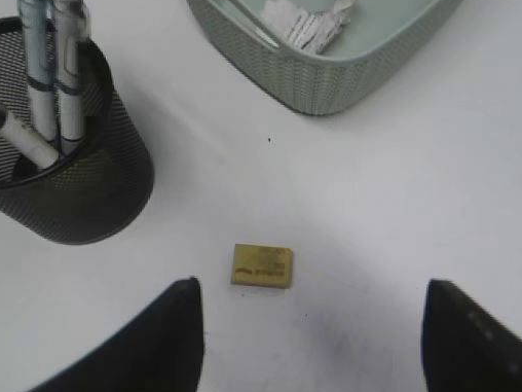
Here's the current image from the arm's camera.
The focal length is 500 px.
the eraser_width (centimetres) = 2
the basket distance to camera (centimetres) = 26
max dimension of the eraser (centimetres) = 3
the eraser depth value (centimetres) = 28
